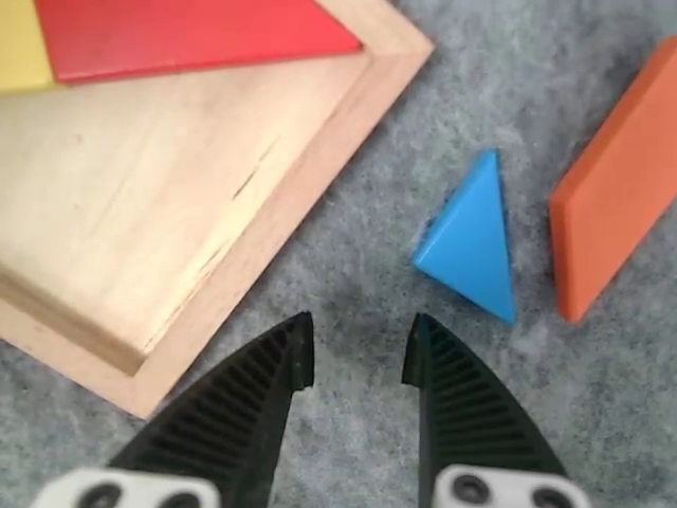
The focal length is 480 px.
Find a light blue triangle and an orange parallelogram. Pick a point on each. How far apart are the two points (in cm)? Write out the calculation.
Light blue triangle: at (473, 243), depth ~ 12.2 cm
Orange parallelogram: at (618, 201), depth ~ 12.1 cm
Difference in the image plane ~ 3.8 cm
Depth difference = 12.2 - 12.1 = 0.1 cm
Straight-line distance = sqrt(difference in the image plane**2 + depth difference**2) = sqrt(3.8**2 + 0.1**2) = 3.8 cm
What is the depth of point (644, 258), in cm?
13.6
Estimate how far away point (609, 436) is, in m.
0.152
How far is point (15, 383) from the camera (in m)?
0.132
